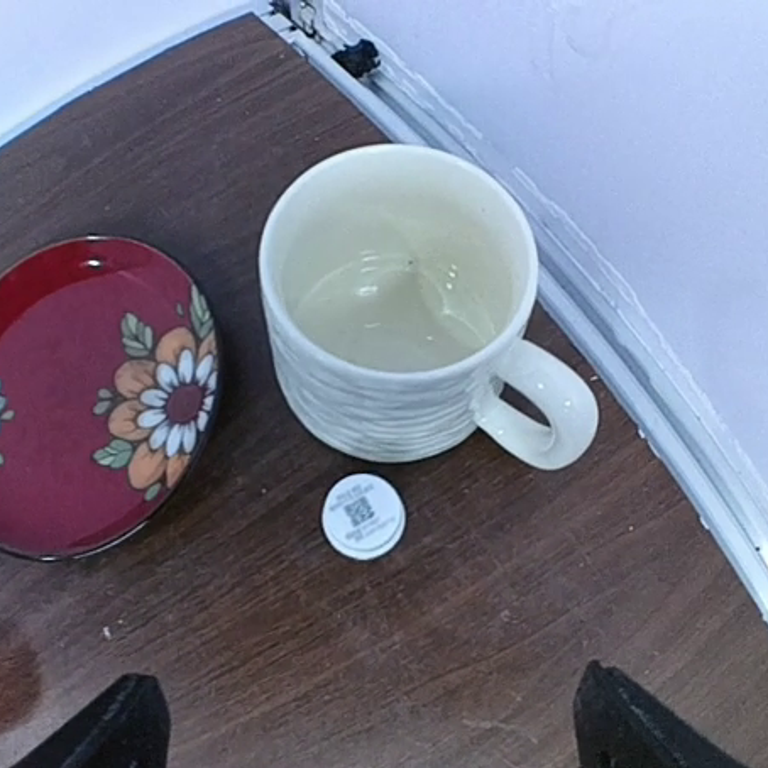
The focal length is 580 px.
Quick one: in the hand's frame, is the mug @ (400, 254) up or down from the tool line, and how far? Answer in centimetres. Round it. up 5cm
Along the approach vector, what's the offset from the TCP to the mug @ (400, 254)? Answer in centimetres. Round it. approx. 20cm
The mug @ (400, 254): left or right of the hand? right
